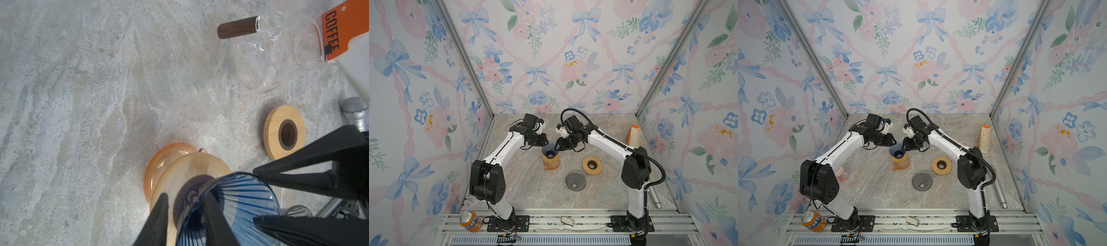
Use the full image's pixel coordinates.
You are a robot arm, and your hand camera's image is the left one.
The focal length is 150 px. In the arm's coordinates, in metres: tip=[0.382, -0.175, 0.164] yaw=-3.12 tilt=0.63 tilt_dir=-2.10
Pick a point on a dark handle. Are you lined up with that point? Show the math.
Dark handle: pixel (236, 27)
Where the gripper would land if lowered vertically: (163, 173)
Error right in the picture: about 0.118 m
Error up in the picture: about 0.181 m
Picture right, in the arm's axes = (cos(yaw), sin(yaw)) = (cos(-3.12), sin(-3.12)) = (-1.000, -0.022)
Picture up, in the arm's axes = (-sin(yaw), cos(yaw)) = (0.022, -1.000)
Move = error right * picture right + error up * picture up = 0.118 * (-1.000, -0.022) + 0.181 * (0.022, -1.000) = (-0.114, -0.184) m
Goal = tip + move = (0.382, -0.175) + (-0.114, -0.184) = (0.268, -0.359) m
Distance to move = sqrt((-0.114)^2 + (-0.184)^2) = 0.216 m
Lined up (within 0.02 m)? 0.216 >= 0.02, so no
